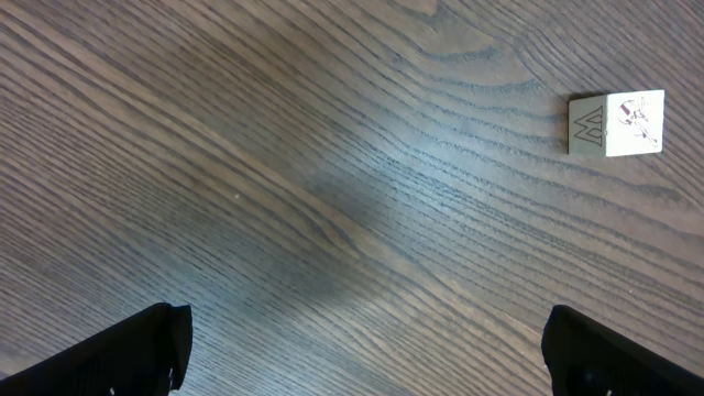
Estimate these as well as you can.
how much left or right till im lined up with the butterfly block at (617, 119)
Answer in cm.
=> Right 13.1 cm
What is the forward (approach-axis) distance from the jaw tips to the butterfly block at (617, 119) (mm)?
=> 104 mm
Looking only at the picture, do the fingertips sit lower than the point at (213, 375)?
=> No
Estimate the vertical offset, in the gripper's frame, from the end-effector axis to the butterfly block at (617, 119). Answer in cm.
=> Up 3.0 cm
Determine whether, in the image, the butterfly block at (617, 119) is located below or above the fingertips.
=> Above
